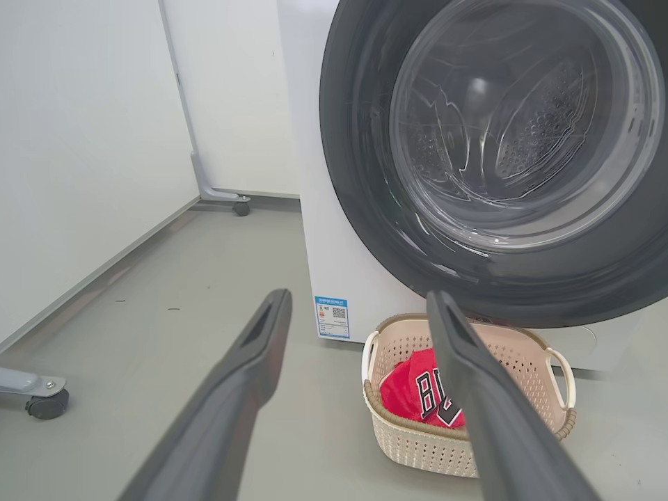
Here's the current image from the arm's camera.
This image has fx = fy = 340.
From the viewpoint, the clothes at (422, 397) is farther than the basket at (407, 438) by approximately 7.1 centimeters.
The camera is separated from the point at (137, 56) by 95.5 centimeters.
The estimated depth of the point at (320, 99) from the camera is 44.2 centimeters.
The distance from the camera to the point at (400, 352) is 59.2 centimeters.
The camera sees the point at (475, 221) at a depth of 48.3 centimeters.
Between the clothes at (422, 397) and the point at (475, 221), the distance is 26.4 centimeters.
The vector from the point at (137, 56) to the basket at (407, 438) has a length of 111.6 centimeters.
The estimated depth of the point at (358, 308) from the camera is 63.1 centimeters.
